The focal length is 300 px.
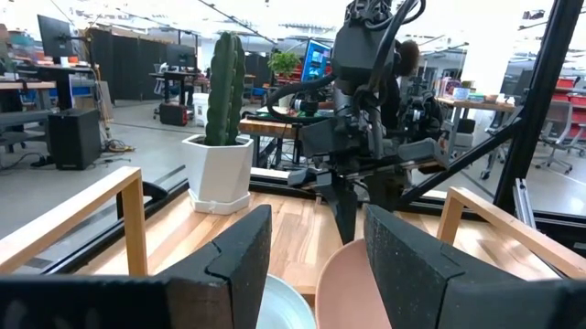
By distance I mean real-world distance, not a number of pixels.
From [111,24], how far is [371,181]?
5940mm

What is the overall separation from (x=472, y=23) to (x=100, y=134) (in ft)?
16.22

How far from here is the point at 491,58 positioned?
387.4 centimetres

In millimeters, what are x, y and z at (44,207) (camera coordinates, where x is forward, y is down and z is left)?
(2236, 314, 1911)

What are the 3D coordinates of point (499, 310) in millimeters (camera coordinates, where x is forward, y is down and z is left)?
(46, 22, -32)

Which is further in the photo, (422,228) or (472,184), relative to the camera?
(472,184)

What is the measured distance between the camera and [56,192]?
2516 millimetres

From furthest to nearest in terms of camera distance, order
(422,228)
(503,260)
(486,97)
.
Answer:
(486,97) → (422,228) → (503,260)

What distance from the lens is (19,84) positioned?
284.9 cm

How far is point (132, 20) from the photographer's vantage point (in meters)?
4.84

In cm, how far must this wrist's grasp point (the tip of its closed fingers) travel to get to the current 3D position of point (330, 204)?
24.1

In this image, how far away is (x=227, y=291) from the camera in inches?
2.15

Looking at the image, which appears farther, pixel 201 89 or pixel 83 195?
pixel 201 89

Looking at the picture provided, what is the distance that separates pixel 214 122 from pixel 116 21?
5.56m

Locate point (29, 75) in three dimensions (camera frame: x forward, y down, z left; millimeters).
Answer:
(3175, -991, 2870)

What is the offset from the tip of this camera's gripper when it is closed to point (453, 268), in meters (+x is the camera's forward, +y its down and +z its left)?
(-0.048, 0.002, -0.023)

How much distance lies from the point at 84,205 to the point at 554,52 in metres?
0.78

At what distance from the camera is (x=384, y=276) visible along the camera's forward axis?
87 millimetres

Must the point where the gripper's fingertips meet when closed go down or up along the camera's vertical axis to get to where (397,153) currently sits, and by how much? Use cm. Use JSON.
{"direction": "up", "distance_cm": 3.2}

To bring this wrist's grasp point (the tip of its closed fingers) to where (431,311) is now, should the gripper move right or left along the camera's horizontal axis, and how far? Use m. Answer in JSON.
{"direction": "right", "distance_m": 0.019}

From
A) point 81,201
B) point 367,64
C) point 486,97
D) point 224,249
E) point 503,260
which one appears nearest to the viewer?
point 224,249

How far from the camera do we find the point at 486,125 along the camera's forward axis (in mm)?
3668

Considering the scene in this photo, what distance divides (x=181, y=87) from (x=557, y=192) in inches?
209.79

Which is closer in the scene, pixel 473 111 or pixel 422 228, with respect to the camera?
pixel 422 228

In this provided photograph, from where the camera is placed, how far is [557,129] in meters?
3.76

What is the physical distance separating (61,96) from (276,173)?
3.89 metres

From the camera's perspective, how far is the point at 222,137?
0.58 m
